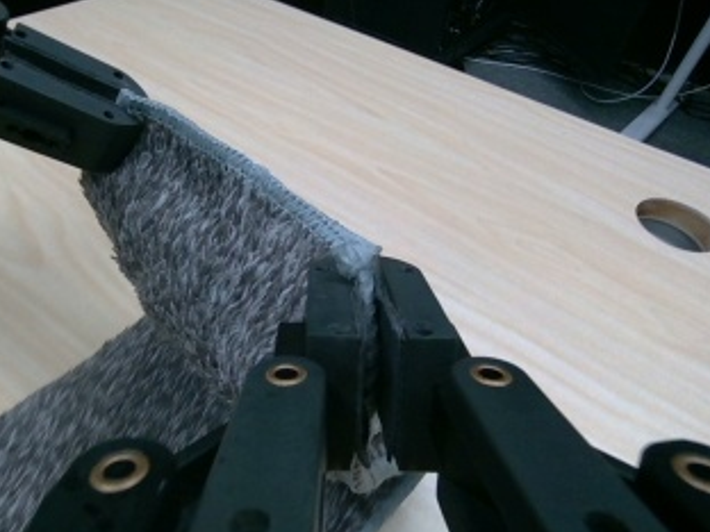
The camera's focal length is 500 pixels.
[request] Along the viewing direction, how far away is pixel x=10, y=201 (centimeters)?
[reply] 27.3 centimeters
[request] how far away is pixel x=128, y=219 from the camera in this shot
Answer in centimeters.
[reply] 14.4 centimeters
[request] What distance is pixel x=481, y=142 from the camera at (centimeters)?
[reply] 36.7 centimeters
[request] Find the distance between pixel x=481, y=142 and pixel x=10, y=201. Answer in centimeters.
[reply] 31.2 centimeters
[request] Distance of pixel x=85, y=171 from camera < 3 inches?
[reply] no
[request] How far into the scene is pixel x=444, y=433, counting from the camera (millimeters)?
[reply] 73 millimeters
